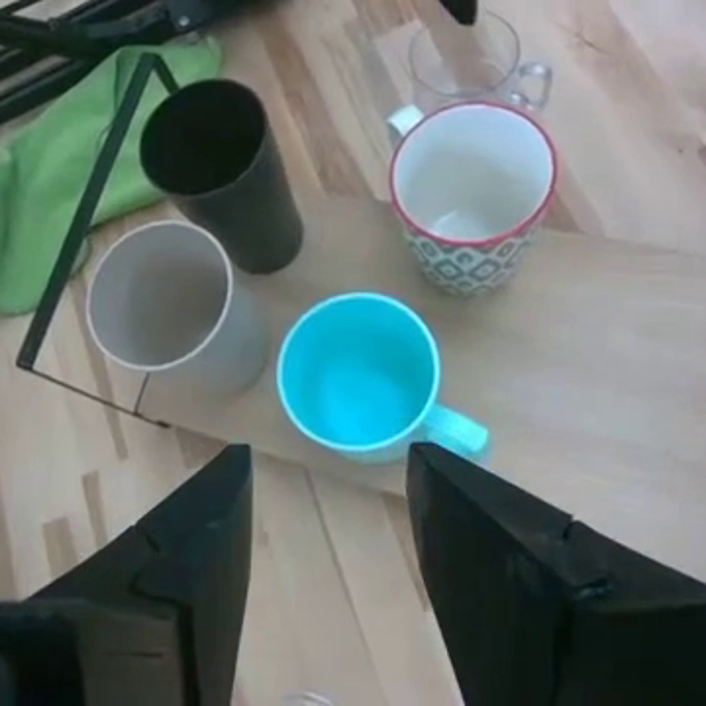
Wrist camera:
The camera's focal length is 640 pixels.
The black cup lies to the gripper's left.
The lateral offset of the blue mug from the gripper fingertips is 1.9 inches to the right.
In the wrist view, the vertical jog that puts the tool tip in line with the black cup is 1.1 inches up.
